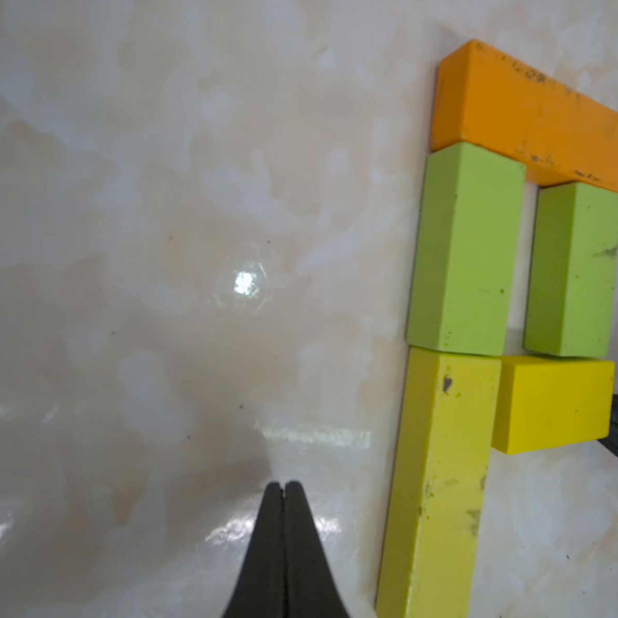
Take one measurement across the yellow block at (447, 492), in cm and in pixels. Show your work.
Actual span ≈ 3.1 cm
Edges: (392, 485), (483, 497)
Span in the image = √((483 - 392)² + (497 - 485)²) = 92 px
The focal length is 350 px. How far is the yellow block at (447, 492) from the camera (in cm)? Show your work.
Depth = focal length · actual span / span in the image = 350 · 3.1 / 92 = 11.8 cm
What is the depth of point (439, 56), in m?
0.118
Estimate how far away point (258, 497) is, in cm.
10.4
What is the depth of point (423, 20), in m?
0.115
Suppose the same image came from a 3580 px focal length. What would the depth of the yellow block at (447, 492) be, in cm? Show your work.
Depth = focal length · actual span / span in the image = 3580 · 3.1 / 92 = 120.6 cm
